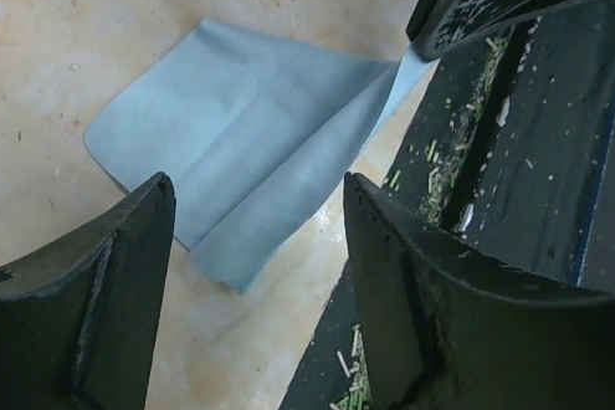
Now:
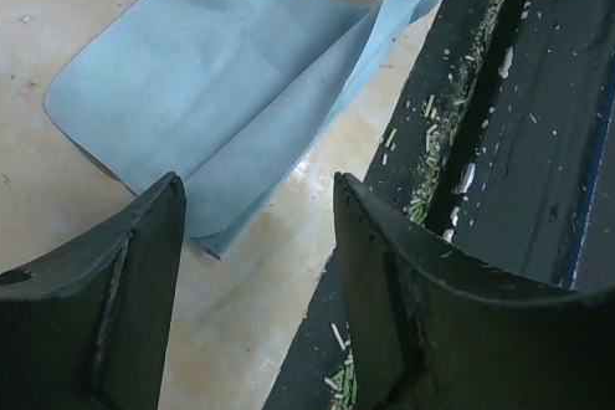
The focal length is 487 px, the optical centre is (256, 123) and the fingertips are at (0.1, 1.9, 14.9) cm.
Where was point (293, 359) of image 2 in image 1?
[300, 383]
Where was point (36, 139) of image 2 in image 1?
[78, 170]
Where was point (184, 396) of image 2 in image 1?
[197, 408]
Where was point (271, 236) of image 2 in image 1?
[281, 265]
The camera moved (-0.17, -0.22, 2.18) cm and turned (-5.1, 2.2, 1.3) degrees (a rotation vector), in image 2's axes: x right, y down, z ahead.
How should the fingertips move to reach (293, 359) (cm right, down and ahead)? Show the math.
Match in image 1: (300, 383)
Lens distortion: small
With the camera's turn undone = (300, 383) rotated by (5.1, -2.2, -1.3) degrees = (285, 328)
Parallax in y = 328 - 359 = -31 px
Pixels from centre = 328 - 123 = 205 px
Depth = (focal length · move down - pixels from centre · move ahead) / parallax = (487 · (-0.22) - 205 · 2.18) / (-31) = (-107.14 - 446.9) / (-31) = -554.04 / (-31) = 17.9 cm
Right of the camera = (x - centre x) · depth / focal length = (293 - 256) · 17.9 / 487 = 1.4 cm
Down from the camera = (y - centre y) · depth / focal length = (359 - 123) · 17.9 / 487 = 8.7 cm
Offset = (right, down, depth) - fingertips = (1.4, 8.7, 17.9) - (0.1, 1.9, 14.9) = (1.3, 6.8, 3.0) cm
Between the fingers? no
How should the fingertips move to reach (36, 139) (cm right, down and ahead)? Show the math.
Match in image 1: (78, 170)
Lens distortion: small
With the camera's turn undone = (78, 170) rotated by (5.1, -2.2, -1.3) degrees = (58, 131)
Parallax in x = 58 - 36 = 22 px
Pixels from centre = 58 - 256 = -198 px
Depth = (focal length · move right - pixels from centre · move ahead) / parallax = (487 · (-0.17) - (-198) · 2.18) / 22 = (-82.79 - (-431.64)) / 22 = 348.85 / 22 = 15.9 cm
Right of the camera = (x - centre x) · depth / focal length = (36 - 256) · 15.9 / 487 = -7.2 cm
Down from the camera = (y - centre y) · depth / focal length = (139 - 123) · 15.9 / 487 = 0.5 cm
Offset = (right, down, depth) - fingertips = (-7.2, 0.5, 15.9) - (0.1, 1.9, 14.9) = (-7.3, -1.4, 1.0) cm
Between the fingers? no
